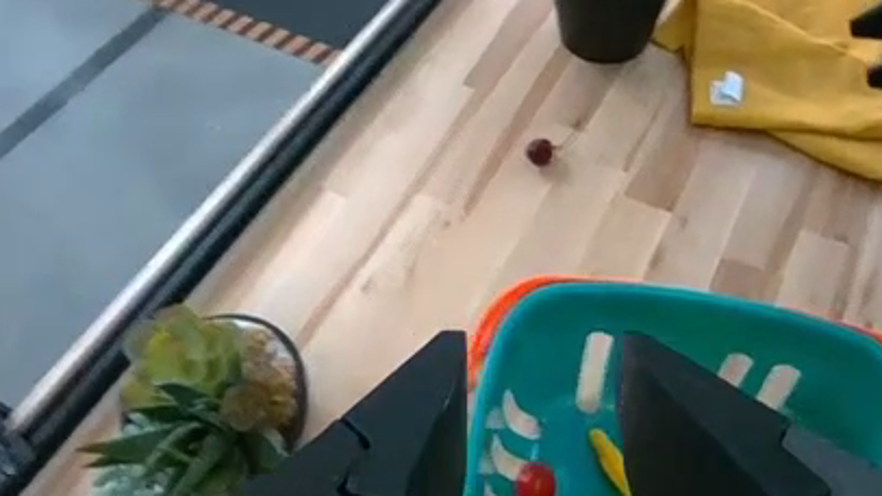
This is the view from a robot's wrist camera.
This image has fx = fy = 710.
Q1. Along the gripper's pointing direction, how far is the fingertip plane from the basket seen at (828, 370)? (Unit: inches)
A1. 9.3 in.

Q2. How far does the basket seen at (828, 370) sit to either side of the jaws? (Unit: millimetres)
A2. Right 172 mm.

